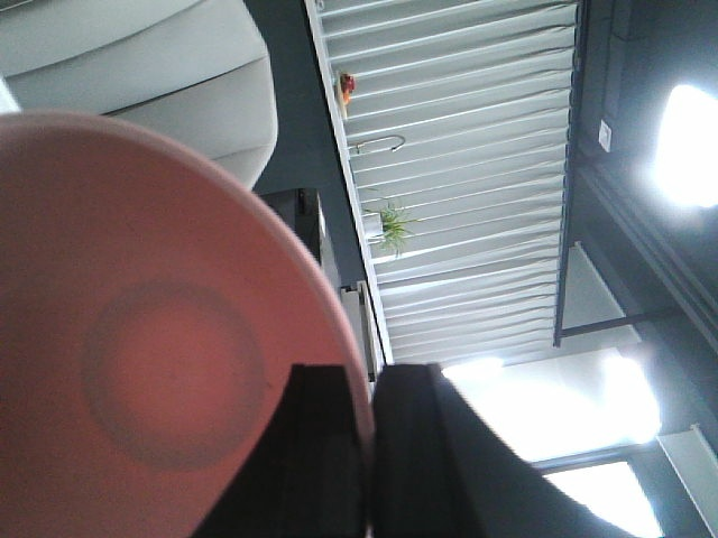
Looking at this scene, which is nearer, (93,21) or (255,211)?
(255,211)

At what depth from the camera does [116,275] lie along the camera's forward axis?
0.531ft

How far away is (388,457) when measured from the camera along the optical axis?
0.089 meters

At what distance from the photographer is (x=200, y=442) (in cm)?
16.9

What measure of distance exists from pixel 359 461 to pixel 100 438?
0.114 meters

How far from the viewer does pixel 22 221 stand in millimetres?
143

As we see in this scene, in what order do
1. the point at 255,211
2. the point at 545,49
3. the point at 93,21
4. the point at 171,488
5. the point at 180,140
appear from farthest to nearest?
the point at 545,49, the point at 180,140, the point at 93,21, the point at 171,488, the point at 255,211

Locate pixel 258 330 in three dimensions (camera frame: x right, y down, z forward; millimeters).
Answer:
(-28, 22, 161)

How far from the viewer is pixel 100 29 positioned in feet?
2.730

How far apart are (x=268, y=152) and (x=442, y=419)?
1.026 m

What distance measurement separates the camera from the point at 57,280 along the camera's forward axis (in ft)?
0.521

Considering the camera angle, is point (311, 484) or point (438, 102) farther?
point (438, 102)

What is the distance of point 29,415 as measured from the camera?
0.162 meters

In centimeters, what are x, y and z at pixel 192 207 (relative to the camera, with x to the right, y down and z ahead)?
(-4.1, -1.2, 14.1)

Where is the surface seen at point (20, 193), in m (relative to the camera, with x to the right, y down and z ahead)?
(-0.082, -0.015, 0.137)

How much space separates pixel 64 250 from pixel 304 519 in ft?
0.374

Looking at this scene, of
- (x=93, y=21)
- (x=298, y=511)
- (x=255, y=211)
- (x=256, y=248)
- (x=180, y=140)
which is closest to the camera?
(x=298, y=511)

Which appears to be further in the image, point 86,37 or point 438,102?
point 438,102

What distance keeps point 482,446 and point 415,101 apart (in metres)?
3.725

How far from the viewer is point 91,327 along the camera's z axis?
16.7 cm

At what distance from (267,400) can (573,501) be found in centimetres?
10.6

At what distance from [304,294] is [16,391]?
9.2 cm

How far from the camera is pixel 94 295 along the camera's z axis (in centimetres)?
16.4
